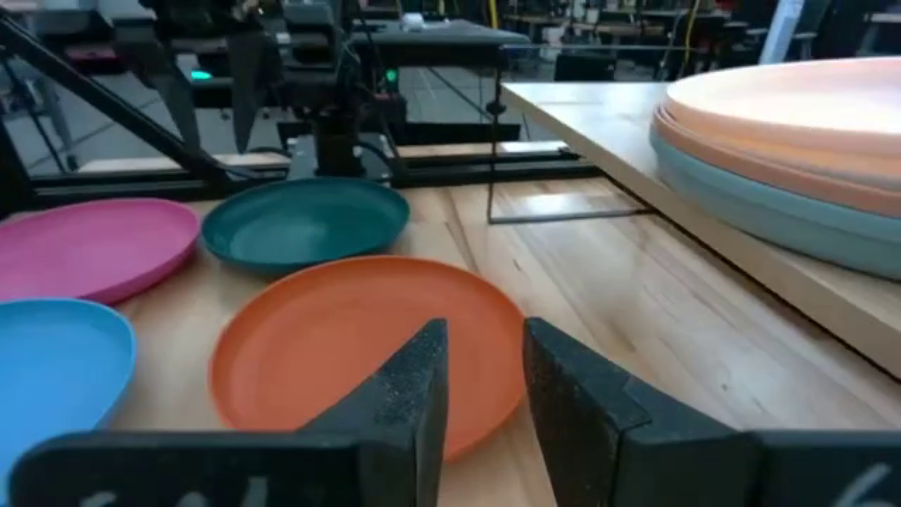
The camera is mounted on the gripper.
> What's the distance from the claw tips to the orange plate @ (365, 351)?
around 228 millimeters
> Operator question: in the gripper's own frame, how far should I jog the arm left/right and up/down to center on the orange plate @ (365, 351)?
70 millimeters left, then 120 millimeters down
